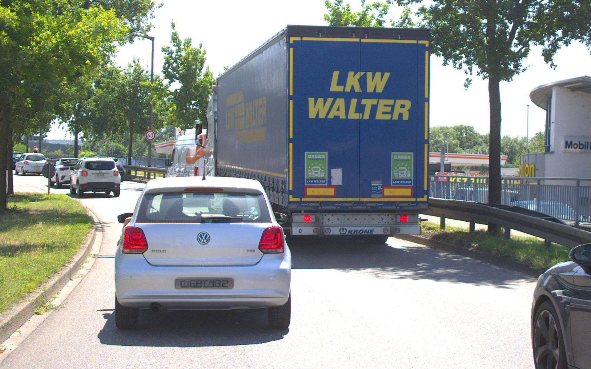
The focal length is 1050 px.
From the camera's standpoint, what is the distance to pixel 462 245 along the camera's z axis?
19.2m

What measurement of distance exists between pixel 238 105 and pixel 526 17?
10727mm

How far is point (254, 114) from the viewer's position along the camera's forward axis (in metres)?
24.4

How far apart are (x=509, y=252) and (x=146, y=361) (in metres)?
9.60

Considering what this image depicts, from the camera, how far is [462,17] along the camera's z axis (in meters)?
20.9

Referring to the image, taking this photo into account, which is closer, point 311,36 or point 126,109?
point 311,36

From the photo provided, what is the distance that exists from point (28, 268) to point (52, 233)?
781cm

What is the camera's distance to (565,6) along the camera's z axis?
1935 centimetres

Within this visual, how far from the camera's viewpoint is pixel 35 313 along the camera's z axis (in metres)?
10.7

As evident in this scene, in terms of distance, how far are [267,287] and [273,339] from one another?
1.68ft

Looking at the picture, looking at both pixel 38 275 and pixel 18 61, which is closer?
pixel 38 275

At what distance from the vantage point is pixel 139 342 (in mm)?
9397

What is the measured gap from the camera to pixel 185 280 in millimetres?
9402

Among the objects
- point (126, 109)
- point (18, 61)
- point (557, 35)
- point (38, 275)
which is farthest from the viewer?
point (126, 109)

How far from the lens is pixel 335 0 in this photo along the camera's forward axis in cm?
3268

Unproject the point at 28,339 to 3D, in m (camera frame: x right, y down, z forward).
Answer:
(-2.37, 1.42, 9.43)

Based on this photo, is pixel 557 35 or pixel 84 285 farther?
pixel 557 35

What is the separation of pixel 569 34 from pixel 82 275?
10.3 meters

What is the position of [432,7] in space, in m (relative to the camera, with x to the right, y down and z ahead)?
(2.84, -3.51, 21.51)

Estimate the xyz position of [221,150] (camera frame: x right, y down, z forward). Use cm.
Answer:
(-223, -93, 3252)

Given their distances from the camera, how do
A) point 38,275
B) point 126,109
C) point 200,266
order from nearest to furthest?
point 200,266 < point 38,275 < point 126,109

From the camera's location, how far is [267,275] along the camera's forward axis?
30.9ft

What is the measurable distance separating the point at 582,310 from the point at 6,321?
5202mm
